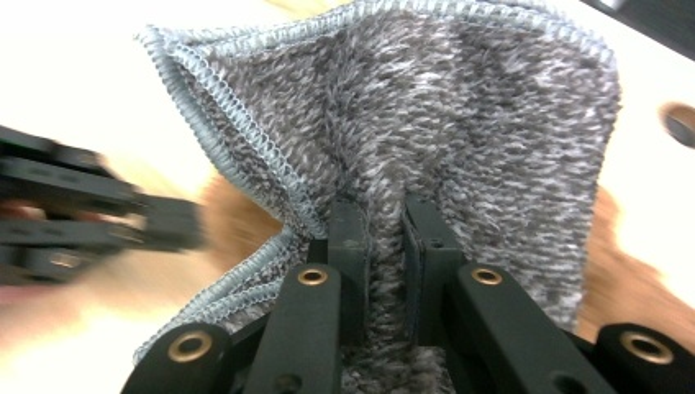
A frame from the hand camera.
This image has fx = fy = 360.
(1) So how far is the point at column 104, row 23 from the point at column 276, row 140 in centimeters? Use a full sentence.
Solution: As the crow flies, the point at column 104, row 23 to the point at column 276, row 140 is 28.5 centimetres.
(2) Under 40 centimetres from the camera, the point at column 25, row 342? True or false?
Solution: true
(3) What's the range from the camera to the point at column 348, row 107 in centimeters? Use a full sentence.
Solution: Along the camera's viewing axis, the point at column 348, row 107 is 11.0 centimetres out.
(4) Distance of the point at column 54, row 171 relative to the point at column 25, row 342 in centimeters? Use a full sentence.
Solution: A string stretched from the point at column 25, row 342 to the point at column 54, row 171 would measure 11.6 centimetres.
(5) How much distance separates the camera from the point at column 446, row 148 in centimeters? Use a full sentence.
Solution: The distance between the lens and the point at column 446, row 148 is 11.6 centimetres.
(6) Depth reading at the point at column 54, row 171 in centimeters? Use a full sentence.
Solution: The point at column 54, row 171 is at a depth of 14.4 centimetres.
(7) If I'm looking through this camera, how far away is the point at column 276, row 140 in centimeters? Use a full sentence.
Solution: Seen from the camera, the point at column 276, row 140 lies at a depth of 11.5 centimetres.
